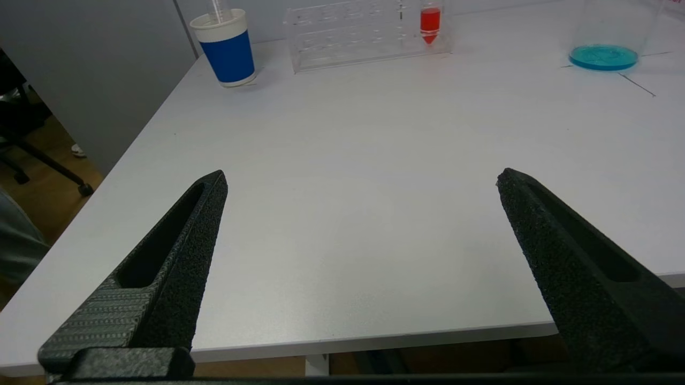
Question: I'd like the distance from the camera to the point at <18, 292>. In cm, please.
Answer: 28.1 centimeters.

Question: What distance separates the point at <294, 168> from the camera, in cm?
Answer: 35.6 centimeters.

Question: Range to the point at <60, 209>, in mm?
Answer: 1789 millimeters.

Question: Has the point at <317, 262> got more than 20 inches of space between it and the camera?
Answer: Nope.

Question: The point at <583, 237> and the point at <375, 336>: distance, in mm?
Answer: 156 millimeters.

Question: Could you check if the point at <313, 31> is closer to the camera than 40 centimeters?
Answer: Nope.

